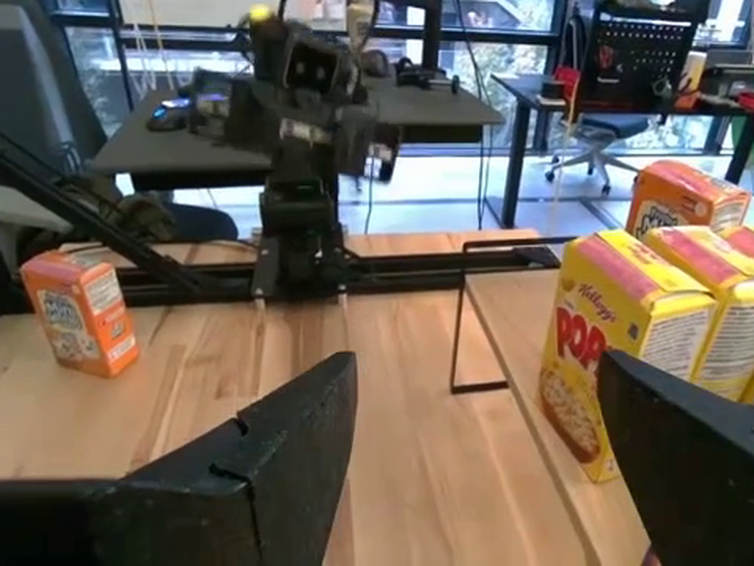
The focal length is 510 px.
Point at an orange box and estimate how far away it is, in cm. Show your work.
Location: (71, 283)
Opposite edges: (61, 252), (102, 376)
Size in pixels = √((102 - 61)² + (376 - 252)²) = 131 px
Actual size ≈ 13.5 cm
Depth = focal length × actual size / size in pixels = 510 × 13.5 / 131 = 52.6 cm
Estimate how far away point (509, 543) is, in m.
0.413
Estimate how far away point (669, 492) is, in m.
0.078
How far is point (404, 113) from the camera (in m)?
1.042
